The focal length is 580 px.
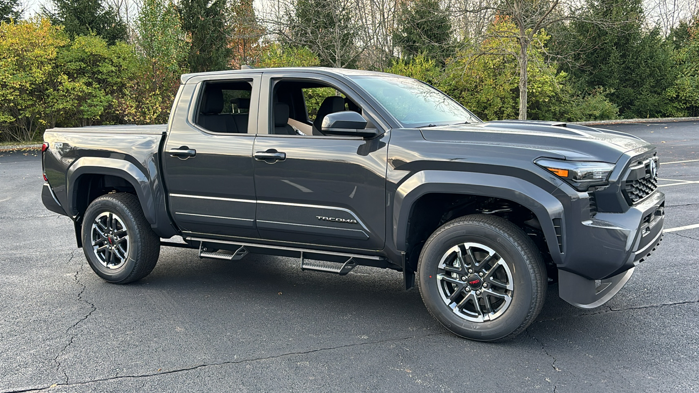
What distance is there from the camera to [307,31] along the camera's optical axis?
74.5ft

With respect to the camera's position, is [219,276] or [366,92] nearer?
[366,92]

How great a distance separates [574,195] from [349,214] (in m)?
1.60

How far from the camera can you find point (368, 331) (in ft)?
14.1

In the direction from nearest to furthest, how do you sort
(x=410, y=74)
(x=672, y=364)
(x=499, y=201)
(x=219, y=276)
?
1. (x=672, y=364)
2. (x=499, y=201)
3. (x=219, y=276)
4. (x=410, y=74)

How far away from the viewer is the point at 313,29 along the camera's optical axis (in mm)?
23273

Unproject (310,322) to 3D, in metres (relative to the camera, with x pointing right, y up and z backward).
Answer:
(-0.30, -0.97, -4.48)

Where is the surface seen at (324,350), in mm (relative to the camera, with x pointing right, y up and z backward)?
(-171, -1051, -3965)

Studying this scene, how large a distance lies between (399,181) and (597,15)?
82.8 ft

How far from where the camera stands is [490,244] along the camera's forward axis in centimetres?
391

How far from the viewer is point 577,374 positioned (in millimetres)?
3550

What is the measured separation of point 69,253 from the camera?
6.73 m

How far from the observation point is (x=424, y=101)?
16.6 ft

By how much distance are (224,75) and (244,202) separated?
120 centimetres

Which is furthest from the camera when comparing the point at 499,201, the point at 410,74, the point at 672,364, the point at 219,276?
the point at 410,74

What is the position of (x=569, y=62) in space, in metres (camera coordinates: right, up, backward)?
(9.54, 5.80, -25.21)

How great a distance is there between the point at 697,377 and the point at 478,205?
1.73 m

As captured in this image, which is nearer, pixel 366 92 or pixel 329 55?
pixel 366 92

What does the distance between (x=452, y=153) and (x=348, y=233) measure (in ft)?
3.32

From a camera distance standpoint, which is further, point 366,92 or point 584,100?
point 584,100

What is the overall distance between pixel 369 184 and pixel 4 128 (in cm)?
2158

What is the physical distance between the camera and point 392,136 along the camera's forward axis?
4244mm

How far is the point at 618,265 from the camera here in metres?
3.62
